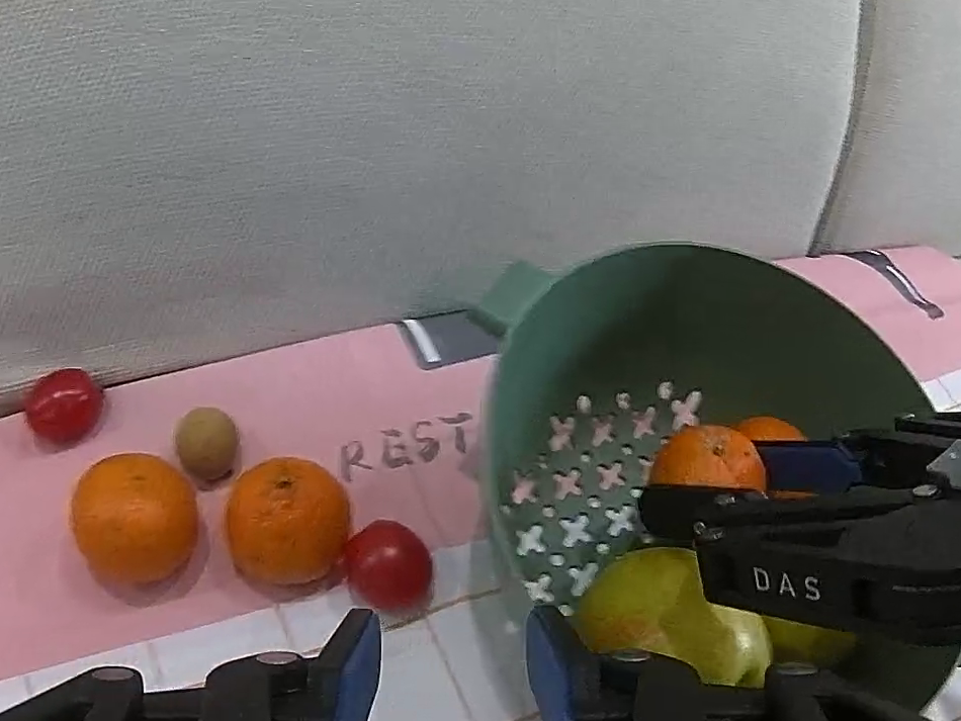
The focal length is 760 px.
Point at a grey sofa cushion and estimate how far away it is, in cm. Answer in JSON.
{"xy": [248, 75], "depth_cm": 25.7}
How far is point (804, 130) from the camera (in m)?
0.384
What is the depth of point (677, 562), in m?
0.227
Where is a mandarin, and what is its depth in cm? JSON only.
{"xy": [708, 456], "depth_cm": 24.2}
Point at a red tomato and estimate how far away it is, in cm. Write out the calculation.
Location: (389, 565)
Opposite edges: (355, 533), (425, 603)
Apparent size = sqrt((425 - 355)^2 + (603 - 533)^2) = 99 px
True size ≈ 3.4 cm
Distance from the camera = focal length * true size / apparent size = 760 * 3.4 / 99 = 26.1 cm
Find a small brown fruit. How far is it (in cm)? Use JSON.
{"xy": [204, 441], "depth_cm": 27.1}
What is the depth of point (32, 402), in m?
0.274
